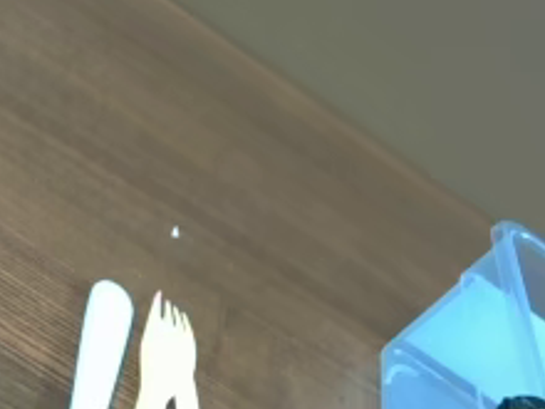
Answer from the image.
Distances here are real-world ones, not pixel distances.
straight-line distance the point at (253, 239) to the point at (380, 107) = 0.24 m
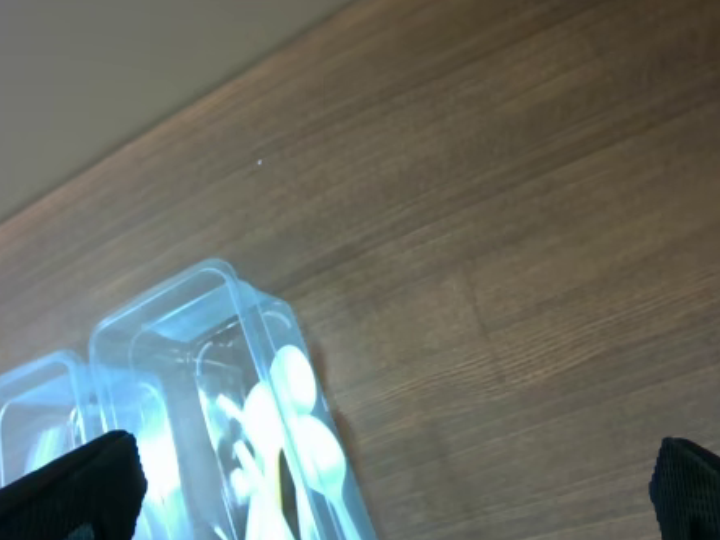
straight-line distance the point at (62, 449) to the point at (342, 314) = 0.30 m
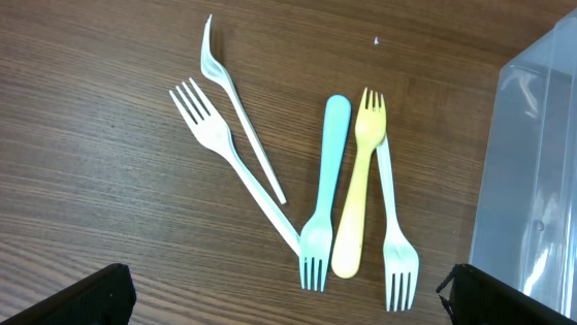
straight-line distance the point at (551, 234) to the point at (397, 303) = 0.12 m
